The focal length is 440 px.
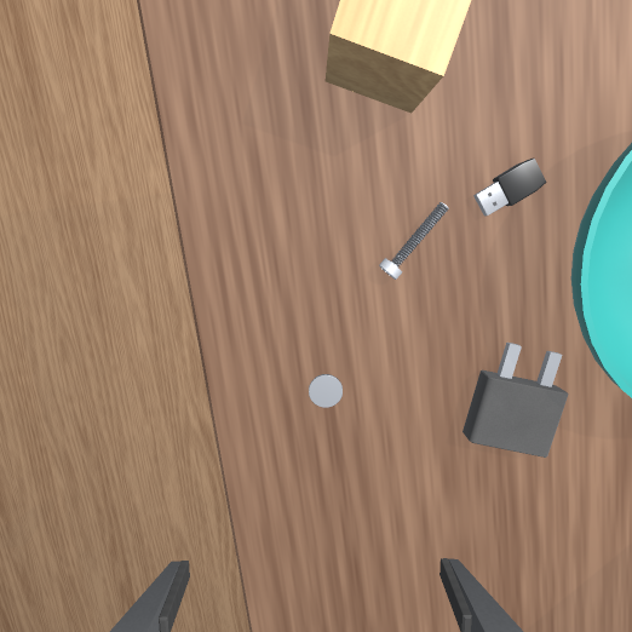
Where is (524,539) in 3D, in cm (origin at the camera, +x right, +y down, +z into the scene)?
(12.2, 13.1, 26.1)

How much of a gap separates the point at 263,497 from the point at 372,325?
4.62 inches

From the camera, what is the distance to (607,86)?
214mm

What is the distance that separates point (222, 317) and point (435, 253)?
0.12 meters

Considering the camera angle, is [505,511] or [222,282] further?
[505,511]

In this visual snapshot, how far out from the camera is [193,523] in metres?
0.94

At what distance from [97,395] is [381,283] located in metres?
0.83

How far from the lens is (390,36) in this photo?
160 mm

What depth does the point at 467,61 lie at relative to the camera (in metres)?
0.21

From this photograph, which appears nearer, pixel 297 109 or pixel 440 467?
pixel 297 109

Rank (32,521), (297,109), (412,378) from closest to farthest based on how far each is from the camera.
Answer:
(297,109), (412,378), (32,521)

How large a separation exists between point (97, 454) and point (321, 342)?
0.86 meters

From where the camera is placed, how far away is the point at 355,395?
24.2 cm

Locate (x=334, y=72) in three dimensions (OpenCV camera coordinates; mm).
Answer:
(8, -108, 195)

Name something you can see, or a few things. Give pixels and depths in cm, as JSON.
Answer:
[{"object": "bolt", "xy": [413, 242], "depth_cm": 21.9}, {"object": "plug", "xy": [516, 407], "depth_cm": 22.9}, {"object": "block", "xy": [397, 34], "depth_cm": 16.0}, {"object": "coin", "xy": [326, 390], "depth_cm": 24.0}]

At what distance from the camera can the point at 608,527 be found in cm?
26.0

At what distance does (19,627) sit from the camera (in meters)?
0.99

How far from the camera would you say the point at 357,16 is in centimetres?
15.9
